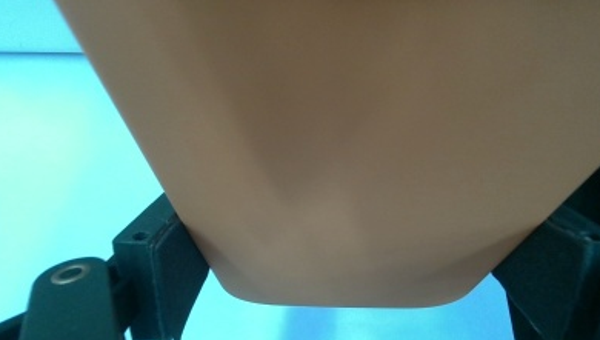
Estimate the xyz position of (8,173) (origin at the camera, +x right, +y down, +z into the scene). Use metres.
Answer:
(-0.182, 0.002, 0.212)

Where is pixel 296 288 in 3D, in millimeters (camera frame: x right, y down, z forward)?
(-1, 33, 92)

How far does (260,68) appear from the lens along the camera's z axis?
3.9 cm

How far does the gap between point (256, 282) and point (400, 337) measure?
0.096m

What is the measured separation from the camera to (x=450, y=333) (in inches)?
5.91

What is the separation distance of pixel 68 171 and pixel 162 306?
0.185m

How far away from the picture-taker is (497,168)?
0.170 feet

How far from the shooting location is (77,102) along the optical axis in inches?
9.34

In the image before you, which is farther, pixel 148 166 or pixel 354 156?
pixel 148 166

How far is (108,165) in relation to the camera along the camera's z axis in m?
0.210

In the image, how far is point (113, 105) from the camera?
233mm

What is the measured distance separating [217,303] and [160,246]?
11.2cm

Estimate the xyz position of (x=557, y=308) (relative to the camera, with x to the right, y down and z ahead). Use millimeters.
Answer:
(50, 27, 63)

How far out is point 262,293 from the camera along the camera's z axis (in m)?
0.096

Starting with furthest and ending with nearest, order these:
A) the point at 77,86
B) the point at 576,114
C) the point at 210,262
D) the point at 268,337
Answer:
1. the point at 77,86
2. the point at 268,337
3. the point at 210,262
4. the point at 576,114

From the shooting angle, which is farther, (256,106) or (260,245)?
(260,245)

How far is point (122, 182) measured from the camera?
203mm

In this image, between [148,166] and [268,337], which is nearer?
[268,337]

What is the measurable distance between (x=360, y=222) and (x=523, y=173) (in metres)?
0.029

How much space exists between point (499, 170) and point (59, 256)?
0.700 feet

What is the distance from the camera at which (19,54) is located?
265 millimetres

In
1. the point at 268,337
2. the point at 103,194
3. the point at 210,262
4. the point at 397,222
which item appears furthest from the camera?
the point at 103,194

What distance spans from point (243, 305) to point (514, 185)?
0.462 feet
